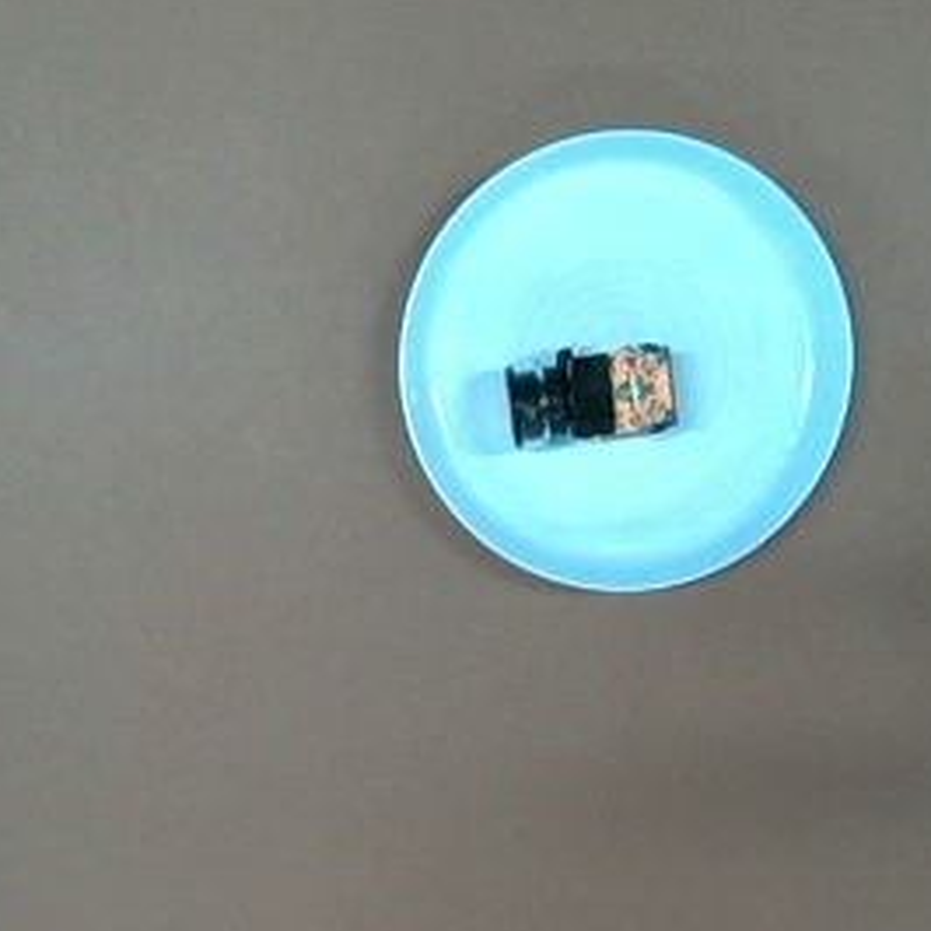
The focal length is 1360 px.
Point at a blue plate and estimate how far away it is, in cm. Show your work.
Pixel: (610, 239)
Edge pixels: (626, 131), (626, 589)
Size in the image = 589 - 131 = 458 px
Physical size ≈ 18.6 cm
Depth = focal length · physical size / size in the image = 1360 · 18.6 / 458 = 55.2 cm
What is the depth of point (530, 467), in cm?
57.8
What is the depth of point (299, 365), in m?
0.575
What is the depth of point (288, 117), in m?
0.557
